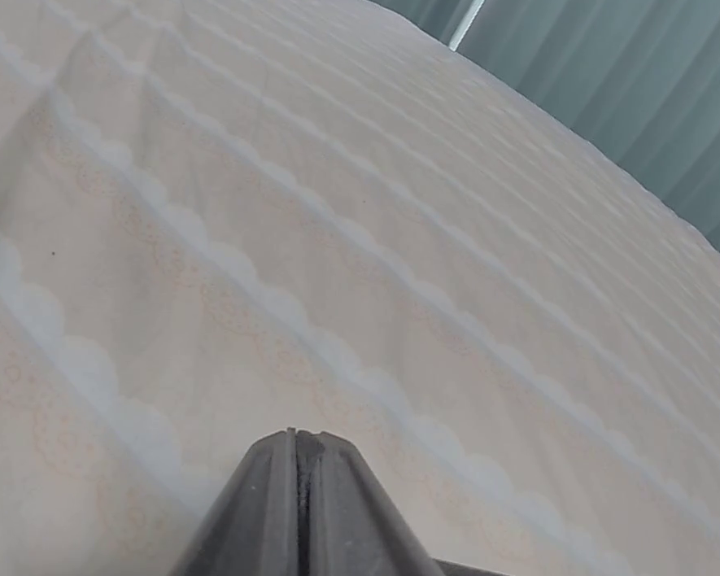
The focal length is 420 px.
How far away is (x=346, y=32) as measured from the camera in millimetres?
586

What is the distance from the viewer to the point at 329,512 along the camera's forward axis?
72mm

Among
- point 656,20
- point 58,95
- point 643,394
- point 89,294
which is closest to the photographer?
point 89,294

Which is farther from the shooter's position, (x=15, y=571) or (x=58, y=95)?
(x=58, y=95)

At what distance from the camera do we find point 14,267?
122 millimetres

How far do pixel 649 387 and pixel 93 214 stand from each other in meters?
0.371

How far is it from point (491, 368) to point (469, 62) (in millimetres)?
926

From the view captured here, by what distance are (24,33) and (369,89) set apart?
0.333 meters

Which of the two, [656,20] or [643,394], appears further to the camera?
[656,20]

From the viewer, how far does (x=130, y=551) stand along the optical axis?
9.6cm

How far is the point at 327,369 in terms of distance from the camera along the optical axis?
168 millimetres

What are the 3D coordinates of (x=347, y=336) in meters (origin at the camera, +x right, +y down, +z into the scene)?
(-0.005, 0.021, 0.185)

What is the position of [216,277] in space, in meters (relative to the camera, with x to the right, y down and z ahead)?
(-0.059, -0.003, 0.170)

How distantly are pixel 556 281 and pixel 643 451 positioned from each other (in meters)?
0.138

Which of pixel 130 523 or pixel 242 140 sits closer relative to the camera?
pixel 130 523

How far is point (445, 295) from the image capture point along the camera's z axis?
0.239 metres

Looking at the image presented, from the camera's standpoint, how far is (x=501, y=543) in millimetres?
153

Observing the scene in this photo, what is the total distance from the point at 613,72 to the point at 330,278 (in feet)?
4.373

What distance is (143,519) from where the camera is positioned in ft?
0.337

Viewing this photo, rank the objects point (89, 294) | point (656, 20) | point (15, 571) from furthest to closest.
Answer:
point (656, 20) → point (89, 294) → point (15, 571)

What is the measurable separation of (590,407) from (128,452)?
0.240 metres

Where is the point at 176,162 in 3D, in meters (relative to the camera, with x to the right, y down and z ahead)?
(-0.096, -0.065, 0.202)

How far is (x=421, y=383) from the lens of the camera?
0.616 ft
